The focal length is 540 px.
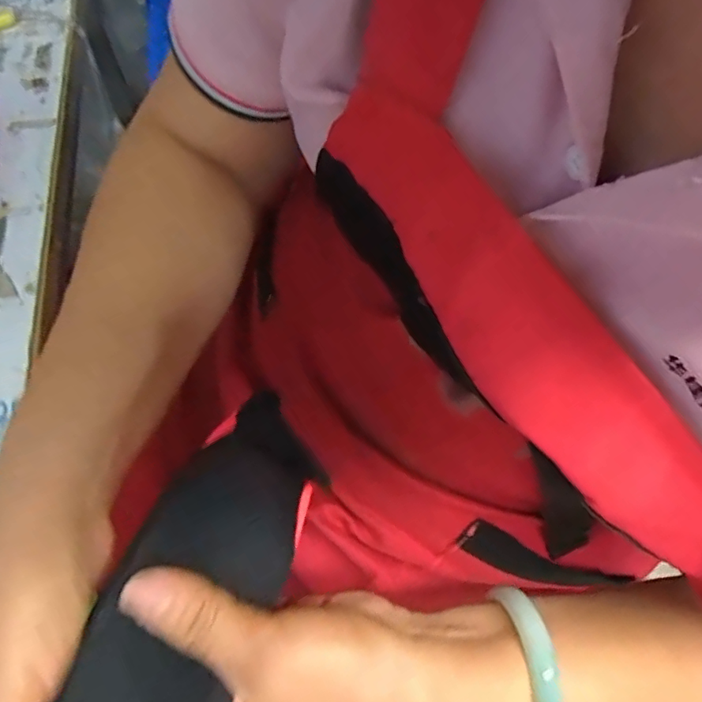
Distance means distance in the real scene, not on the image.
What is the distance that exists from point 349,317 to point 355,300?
1.2cm

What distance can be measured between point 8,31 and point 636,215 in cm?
59.4

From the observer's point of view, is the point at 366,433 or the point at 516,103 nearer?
the point at 516,103

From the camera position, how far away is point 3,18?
1.664 feet

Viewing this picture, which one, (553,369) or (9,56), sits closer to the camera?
(553,369)

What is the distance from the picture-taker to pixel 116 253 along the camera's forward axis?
0.856 ft

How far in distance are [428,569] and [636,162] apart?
26.7cm

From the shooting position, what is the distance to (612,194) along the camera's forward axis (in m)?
0.165

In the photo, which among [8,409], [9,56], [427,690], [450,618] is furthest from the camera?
[9,56]

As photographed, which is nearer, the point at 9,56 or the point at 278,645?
the point at 278,645

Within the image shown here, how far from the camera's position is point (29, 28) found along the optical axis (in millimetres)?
515

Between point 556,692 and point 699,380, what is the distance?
150 millimetres

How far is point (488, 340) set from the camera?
199 mm

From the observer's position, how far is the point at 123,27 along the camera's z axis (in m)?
0.854

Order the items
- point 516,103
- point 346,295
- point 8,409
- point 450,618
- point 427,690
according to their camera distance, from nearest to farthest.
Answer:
point 516,103, point 427,690, point 450,618, point 346,295, point 8,409

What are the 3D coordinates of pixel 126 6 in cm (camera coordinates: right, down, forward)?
(-36.1, -55.4, 88.2)

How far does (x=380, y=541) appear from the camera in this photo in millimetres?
351

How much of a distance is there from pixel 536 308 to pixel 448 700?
0.522 feet

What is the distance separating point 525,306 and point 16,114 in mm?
475

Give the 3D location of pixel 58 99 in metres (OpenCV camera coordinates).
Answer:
(-0.256, -0.220, 0.479)

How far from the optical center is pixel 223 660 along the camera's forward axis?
196mm

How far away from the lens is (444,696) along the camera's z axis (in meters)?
0.214

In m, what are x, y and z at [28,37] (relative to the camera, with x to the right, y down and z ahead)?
(-0.302, -0.292, 0.511)
